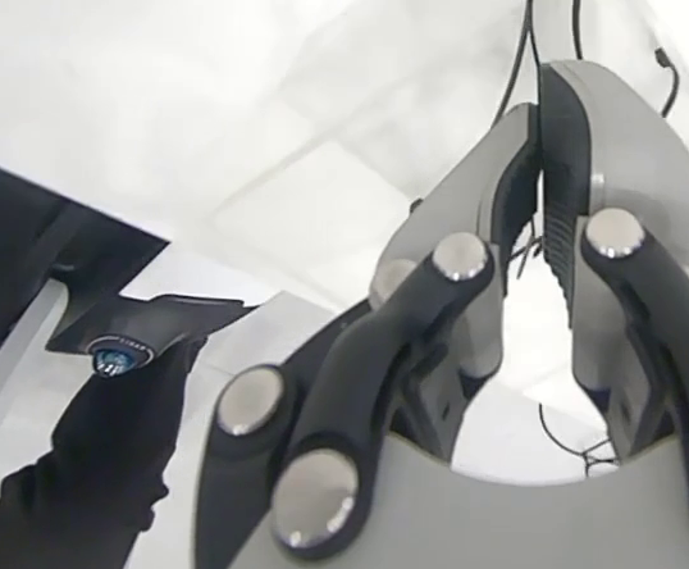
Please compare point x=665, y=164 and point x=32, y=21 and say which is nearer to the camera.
point x=665, y=164
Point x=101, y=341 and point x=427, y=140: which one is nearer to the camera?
point x=427, y=140
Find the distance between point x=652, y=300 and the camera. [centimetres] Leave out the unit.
7.5
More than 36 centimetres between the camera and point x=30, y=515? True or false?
True
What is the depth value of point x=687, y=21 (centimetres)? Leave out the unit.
11.0
